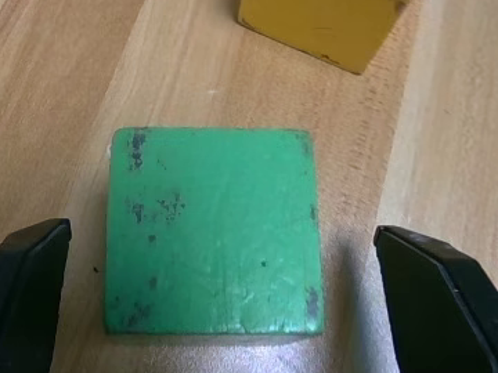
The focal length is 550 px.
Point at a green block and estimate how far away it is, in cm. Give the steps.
Pixel: (213, 235)
Endpoints: (108, 230), (317, 230)
Apparent size = 317 - 108 = 209 px
Physical size ≈ 3.8 cm
Depth = focal length · physical size / apparent size = 550 · 3.8 / 209 = 10.0 cm
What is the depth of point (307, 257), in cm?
9.7
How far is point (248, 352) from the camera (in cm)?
13.1
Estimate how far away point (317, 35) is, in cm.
14.7
